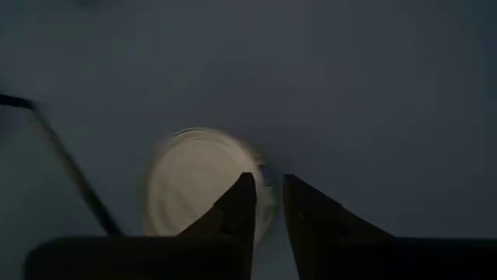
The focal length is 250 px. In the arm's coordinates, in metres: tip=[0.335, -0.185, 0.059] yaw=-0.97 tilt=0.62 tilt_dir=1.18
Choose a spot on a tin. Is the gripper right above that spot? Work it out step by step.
Tin: at (198, 183)
Spot straight below the gripper: (298, 184)
Gap right in the image ~ -0.050 m
Gap up in the image ~ 0.001 m
Image right, in the arm's axes = (cos(yaw), sin(yaw)) = (cos(-0.97), sin(-0.97)) = (0.565, -0.825)
Image up, in the arm's axes = (-sin(yaw), cos(yaw)) = (0.825, 0.565)
Move = gap right * image right + gap up * image up = -0.050 * (0.565, -0.825) + 0.001 * (0.825, 0.565) = (-0.027, 0.042) m
New position = tip + move = (0.335, -0.185) + (-0.027, 0.042) = (0.308, -0.143) m
Length of the move = sqrt((-0.027)**2 + 0.042**2) = 0.050 m
Lined up (within 0.02 m)? 0.050 >= 0.02, so no
